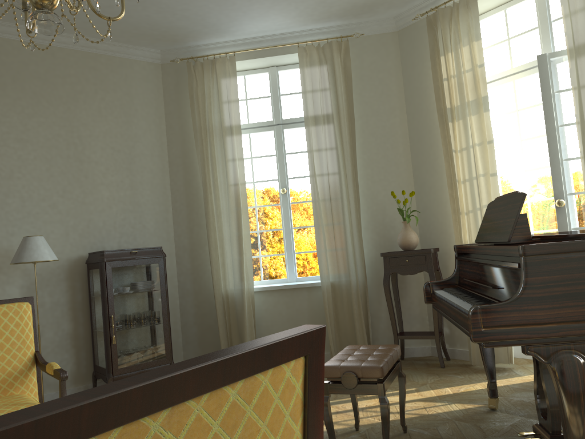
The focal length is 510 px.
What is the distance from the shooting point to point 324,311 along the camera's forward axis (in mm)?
5456

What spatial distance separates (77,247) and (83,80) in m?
1.73

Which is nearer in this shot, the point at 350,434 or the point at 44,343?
the point at 350,434

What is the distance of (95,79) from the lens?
5339 millimetres

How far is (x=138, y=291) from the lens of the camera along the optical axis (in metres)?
4.83

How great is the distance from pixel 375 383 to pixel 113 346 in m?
2.79

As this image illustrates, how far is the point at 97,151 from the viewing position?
5.27 metres

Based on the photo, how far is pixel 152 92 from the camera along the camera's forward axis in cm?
572

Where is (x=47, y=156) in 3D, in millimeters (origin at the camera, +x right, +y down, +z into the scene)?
(-2405, -613, 4965)

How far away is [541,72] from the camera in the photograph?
430 centimetres

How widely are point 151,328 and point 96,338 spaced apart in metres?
0.54

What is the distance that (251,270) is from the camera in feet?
17.7

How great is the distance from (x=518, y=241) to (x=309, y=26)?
3713 mm

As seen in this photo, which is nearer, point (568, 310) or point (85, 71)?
point (568, 310)

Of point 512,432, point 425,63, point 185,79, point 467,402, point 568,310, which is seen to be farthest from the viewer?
point 185,79

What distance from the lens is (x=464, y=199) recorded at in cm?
469

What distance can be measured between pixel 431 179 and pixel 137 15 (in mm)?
3325

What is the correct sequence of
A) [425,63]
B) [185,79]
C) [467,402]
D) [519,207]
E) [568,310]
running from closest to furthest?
1. [568,310]
2. [519,207]
3. [467,402]
4. [425,63]
5. [185,79]

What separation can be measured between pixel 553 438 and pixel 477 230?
2206mm

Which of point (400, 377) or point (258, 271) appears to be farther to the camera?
point (258, 271)

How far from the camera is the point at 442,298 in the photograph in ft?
10.8

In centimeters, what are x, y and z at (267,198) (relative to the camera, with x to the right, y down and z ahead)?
(-29, -25, 591)

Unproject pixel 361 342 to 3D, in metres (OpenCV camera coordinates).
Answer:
(0.70, 1.25, 5.19)
